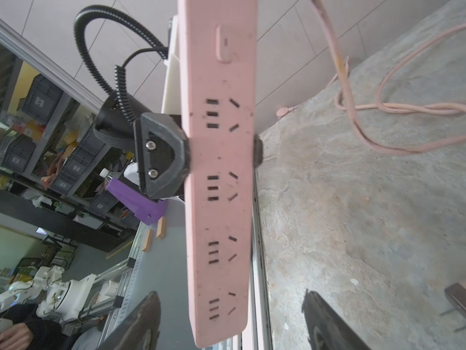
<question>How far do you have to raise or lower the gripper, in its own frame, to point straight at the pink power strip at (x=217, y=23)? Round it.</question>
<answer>It's 5 in up.</answer>
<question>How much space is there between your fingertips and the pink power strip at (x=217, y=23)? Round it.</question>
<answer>About 5 in straight-line.</answer>
